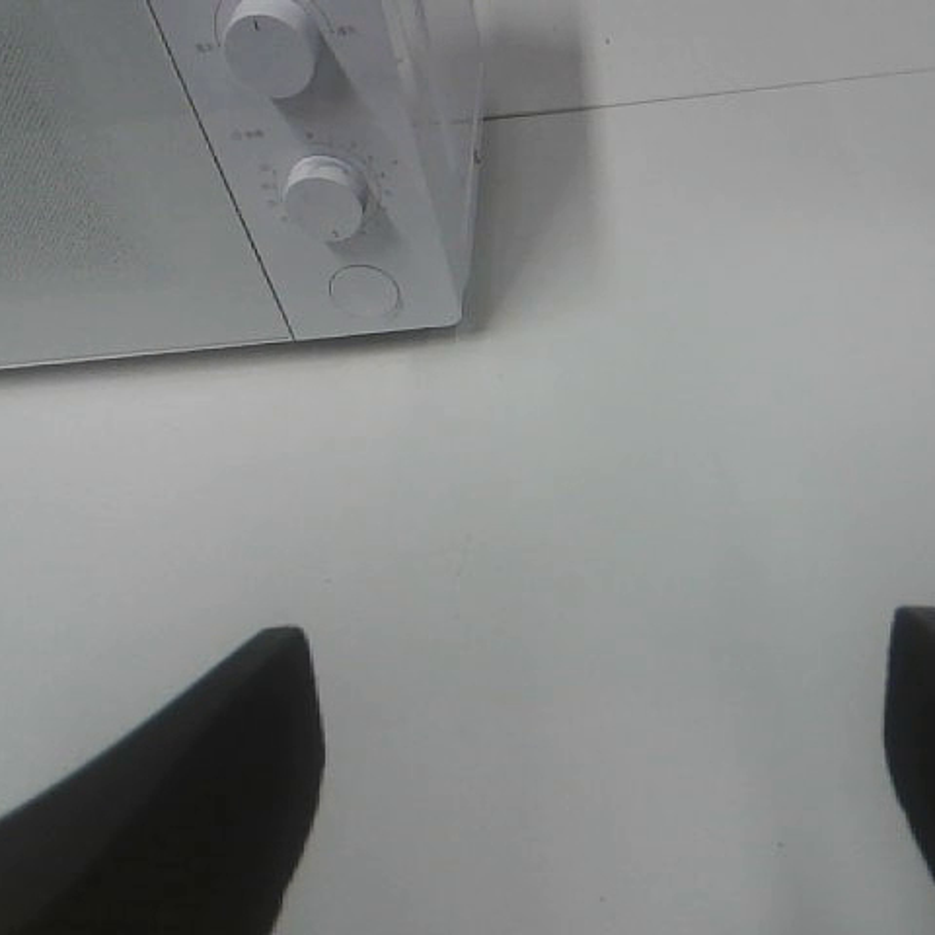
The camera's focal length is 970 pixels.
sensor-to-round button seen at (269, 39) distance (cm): 39
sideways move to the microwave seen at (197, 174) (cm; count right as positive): -17
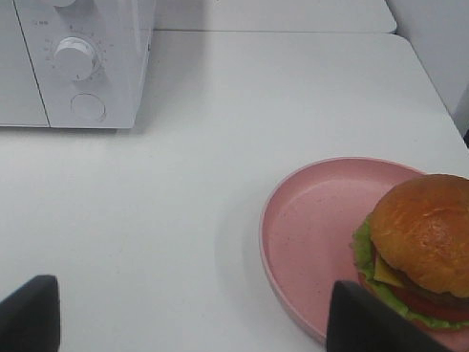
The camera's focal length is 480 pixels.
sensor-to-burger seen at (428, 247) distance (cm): 31
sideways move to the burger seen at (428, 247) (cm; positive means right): 15
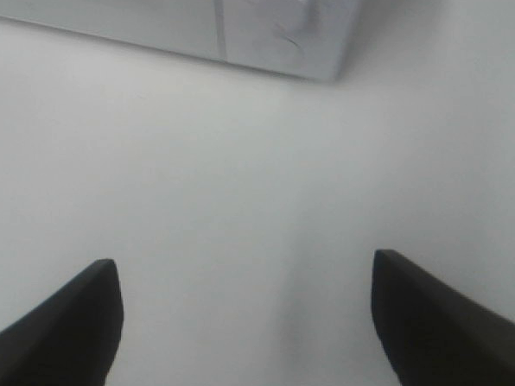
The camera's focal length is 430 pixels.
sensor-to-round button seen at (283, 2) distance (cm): 27
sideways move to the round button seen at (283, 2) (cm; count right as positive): 3
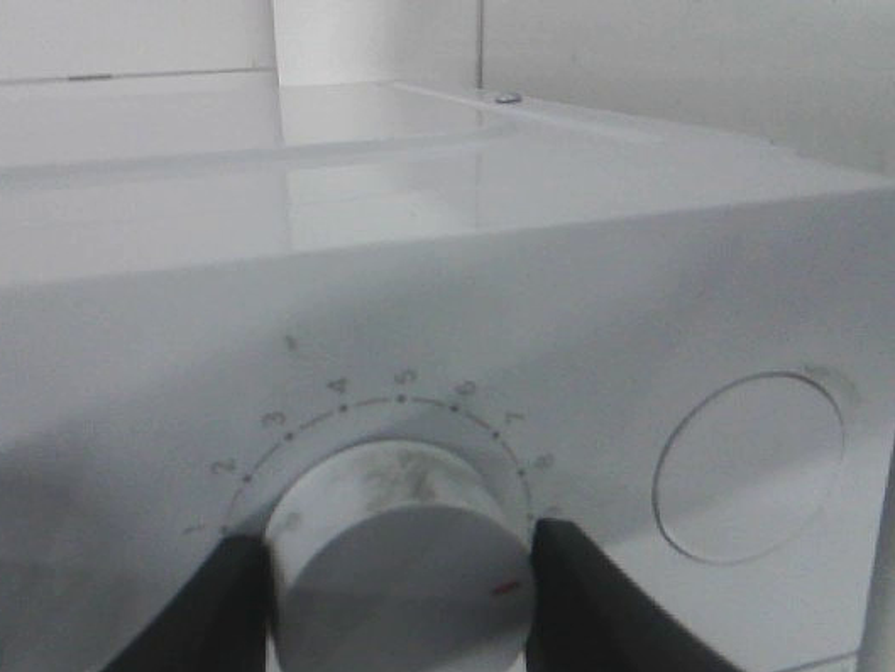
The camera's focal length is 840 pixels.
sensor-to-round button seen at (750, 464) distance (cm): 14
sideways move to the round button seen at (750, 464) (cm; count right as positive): 6
